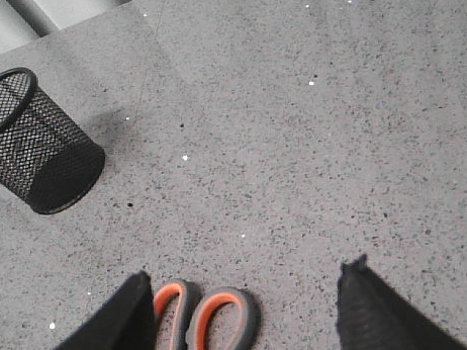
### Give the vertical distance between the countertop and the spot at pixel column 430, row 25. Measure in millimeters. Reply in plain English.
Its height is 0 mm.

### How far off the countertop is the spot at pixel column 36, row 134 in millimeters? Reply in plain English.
Its height is 64 mm.

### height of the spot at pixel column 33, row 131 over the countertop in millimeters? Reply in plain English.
Its height is 67 mm.

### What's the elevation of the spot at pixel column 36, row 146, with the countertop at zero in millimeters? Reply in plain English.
It's 56 mm up.

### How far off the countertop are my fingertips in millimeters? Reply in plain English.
The drop is 156 mm.

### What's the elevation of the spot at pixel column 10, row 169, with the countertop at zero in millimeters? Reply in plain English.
Its height is 52 mm.

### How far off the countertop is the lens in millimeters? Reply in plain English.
It's 257 mm up.

